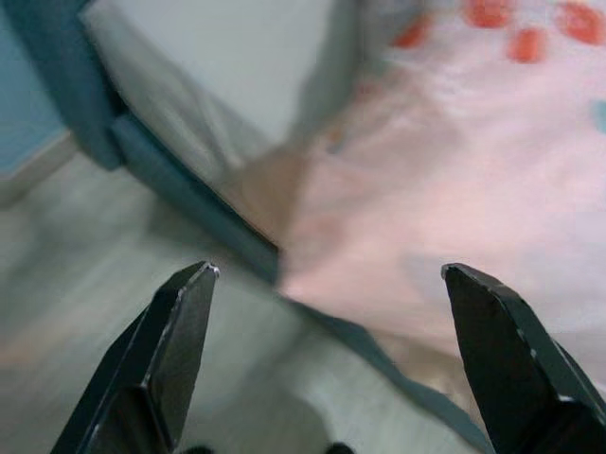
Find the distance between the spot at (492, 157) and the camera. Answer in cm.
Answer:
about 20.0 cm
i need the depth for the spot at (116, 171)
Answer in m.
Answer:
about 0.841 m
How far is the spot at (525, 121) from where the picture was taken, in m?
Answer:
about 0.204 m
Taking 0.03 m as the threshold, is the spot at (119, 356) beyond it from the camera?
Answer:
yes
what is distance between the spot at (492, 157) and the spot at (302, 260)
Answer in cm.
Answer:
about 11.4 cm
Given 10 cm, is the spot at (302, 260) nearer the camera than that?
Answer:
no
